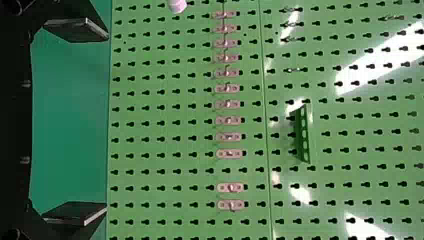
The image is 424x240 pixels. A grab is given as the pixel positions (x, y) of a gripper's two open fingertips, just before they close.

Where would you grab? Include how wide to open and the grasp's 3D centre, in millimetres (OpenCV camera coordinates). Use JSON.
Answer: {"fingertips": [[295, 130], [318, 136]], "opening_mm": 65, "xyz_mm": [259, 30, 595]}

